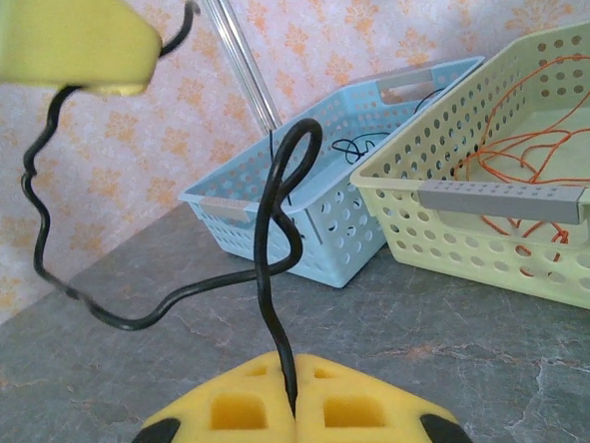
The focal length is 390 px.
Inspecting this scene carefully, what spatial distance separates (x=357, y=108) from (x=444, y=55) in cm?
12.6

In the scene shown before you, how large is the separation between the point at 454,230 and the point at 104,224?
1.915 feet

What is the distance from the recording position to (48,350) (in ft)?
1.396

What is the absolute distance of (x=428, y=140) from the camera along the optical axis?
32.4 centimetres

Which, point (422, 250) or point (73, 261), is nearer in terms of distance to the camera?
point (422, 250)

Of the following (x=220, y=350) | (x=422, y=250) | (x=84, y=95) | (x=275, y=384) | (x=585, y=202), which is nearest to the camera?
(x=275, y=384)

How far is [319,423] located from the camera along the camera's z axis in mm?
62

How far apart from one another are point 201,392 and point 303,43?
64.8 centimetres

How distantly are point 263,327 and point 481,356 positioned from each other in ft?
0.529

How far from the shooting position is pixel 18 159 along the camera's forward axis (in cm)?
56.5

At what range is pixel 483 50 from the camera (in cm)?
44.2

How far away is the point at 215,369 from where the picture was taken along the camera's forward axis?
29.0 cm

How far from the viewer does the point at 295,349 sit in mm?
274

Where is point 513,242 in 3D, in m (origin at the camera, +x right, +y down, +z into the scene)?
(0.119, 0.012, 0.211)

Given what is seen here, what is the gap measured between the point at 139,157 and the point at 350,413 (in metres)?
0.673

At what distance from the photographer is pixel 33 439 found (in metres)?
0.306

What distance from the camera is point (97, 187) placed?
2.081ft

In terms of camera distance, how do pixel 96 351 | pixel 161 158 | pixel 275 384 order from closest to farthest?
pixel 275 384 → pixel 96 351 → pixel 161 158

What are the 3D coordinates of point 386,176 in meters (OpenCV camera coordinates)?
(0.069, -0.034, 0.295)

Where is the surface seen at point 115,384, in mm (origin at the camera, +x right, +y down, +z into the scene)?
(-151, 137, 324)

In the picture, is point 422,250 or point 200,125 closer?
point 422,250

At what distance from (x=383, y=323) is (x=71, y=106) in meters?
0.581

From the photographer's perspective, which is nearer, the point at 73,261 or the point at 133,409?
the point at 133,409
